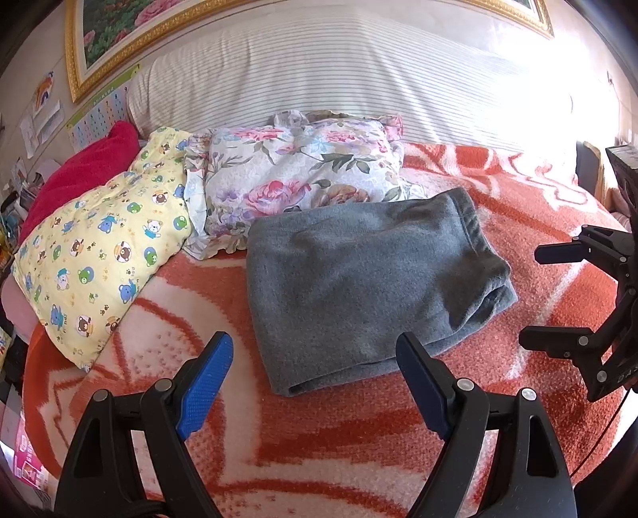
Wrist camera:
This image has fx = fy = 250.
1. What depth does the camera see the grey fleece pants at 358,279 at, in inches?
~10.0 in
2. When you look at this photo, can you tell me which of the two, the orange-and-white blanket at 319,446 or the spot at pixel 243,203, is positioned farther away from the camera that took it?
the spot at pixel 243,203
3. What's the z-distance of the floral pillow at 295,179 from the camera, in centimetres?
~39.4 cm
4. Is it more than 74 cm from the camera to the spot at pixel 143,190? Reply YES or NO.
NO
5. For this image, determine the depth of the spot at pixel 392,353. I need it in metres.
~0.195 m
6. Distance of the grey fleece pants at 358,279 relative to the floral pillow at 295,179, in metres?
~0.227 m
